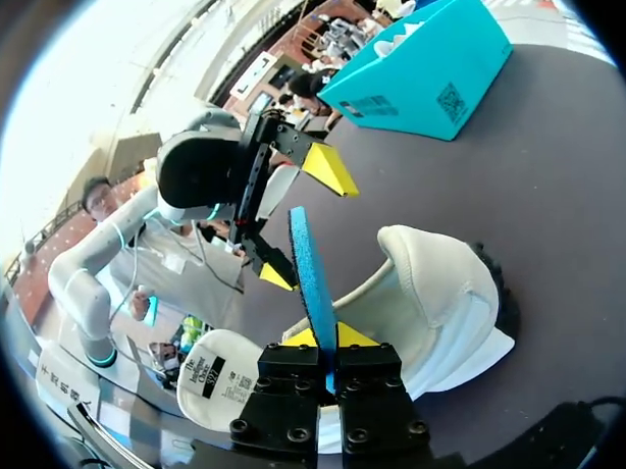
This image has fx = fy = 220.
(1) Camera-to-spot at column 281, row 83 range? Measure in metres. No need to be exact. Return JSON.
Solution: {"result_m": 5.49}
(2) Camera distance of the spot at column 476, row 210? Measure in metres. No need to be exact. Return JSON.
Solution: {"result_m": 0.16}
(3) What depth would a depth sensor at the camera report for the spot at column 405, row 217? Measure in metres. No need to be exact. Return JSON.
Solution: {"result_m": 0.25}
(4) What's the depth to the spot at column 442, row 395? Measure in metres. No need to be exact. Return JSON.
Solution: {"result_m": 0.11}
